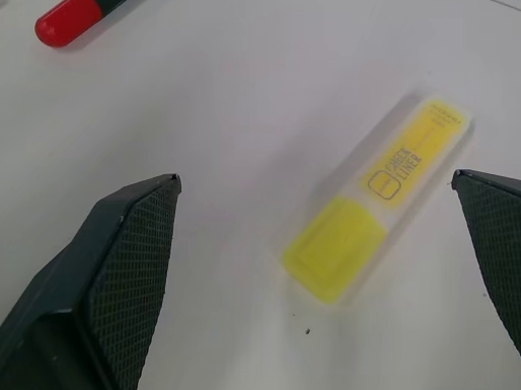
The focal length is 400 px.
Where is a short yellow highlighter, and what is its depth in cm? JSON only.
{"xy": [338, 244], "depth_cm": 15.0}
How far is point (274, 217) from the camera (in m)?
0.16
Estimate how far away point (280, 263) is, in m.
0.15
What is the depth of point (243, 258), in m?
0.15
